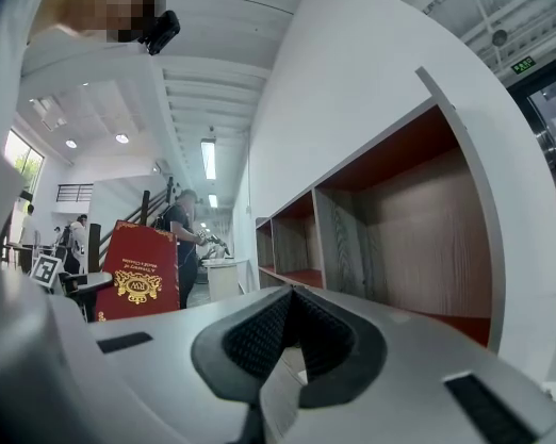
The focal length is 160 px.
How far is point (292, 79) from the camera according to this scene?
2.485 ft

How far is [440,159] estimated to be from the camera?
175 millimetres

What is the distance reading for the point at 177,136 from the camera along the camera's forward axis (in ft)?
7.524

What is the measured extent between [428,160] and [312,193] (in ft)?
0.755

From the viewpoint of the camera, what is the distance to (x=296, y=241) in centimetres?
62.4

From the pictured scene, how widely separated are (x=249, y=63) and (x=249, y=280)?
250.3cm

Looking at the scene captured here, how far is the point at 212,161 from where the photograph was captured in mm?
2517

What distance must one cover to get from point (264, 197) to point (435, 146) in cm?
125.4

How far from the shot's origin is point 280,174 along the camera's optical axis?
37.93 inches

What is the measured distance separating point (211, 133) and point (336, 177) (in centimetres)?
273.7

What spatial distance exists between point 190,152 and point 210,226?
2.408 metres

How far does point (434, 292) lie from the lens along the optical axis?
0.633ft

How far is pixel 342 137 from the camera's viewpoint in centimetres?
42.8

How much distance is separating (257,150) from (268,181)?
0.687m

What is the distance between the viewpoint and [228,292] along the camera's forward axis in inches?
66.96

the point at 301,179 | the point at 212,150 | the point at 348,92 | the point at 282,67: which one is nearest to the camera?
the point at 348,92

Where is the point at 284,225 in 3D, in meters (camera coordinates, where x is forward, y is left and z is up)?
(0.620, -0.026, -0.012)

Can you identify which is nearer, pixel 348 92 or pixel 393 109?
pixel 393 109

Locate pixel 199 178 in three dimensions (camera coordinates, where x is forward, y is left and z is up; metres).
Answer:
(3.952, 2.073, 1.119)

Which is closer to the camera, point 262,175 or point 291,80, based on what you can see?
point 291,80

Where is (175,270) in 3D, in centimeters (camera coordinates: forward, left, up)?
(37.2, 26.2, -12.6)

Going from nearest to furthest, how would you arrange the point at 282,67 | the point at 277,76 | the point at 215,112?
the point at 282,67 < the point at 277,76 < the point at 215,112
